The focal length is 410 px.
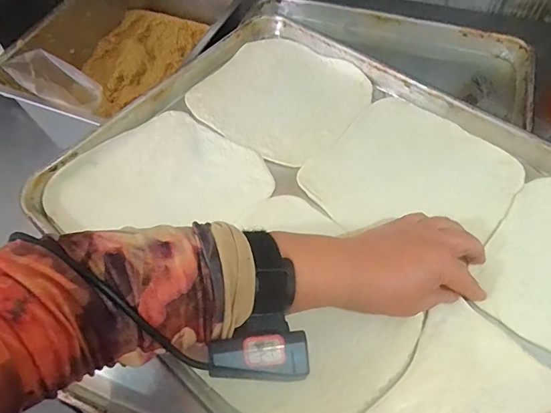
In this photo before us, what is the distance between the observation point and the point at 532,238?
1.303ft

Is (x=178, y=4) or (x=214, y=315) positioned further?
(x=178, y=4)

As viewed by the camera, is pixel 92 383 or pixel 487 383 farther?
pixel 92 383

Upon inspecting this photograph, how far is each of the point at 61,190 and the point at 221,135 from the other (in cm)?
18.6

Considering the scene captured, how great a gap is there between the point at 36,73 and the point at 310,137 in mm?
338

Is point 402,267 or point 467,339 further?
point 467,339

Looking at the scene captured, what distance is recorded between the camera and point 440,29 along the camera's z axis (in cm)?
59.7

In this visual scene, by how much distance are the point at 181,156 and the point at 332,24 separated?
34.4 centimetres

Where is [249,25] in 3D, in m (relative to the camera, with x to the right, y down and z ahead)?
(-0.036, -0.249, 0.569)

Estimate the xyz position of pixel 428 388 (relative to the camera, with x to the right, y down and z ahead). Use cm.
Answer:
(12.4, 14.7, 33.4)

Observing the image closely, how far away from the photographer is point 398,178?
443 mm

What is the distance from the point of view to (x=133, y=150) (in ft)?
1.588

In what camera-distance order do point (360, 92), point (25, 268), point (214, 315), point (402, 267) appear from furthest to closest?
point (360, 92)
point (402, 267)
point (214, 315)
point (25, 268)

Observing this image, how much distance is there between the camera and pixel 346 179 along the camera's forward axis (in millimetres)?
451

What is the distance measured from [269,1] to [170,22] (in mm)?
209

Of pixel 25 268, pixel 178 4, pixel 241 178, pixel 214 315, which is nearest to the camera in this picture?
pixel 25 268

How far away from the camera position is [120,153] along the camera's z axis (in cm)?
48.3

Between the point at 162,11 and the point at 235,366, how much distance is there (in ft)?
2.305

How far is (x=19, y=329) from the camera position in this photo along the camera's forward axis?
0.217 m

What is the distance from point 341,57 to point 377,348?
1.185 ft

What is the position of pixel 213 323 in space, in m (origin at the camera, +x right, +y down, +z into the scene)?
(-0.042, 0.079, 0.279)

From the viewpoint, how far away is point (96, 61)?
724 mm

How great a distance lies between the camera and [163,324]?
26.8 centimetres
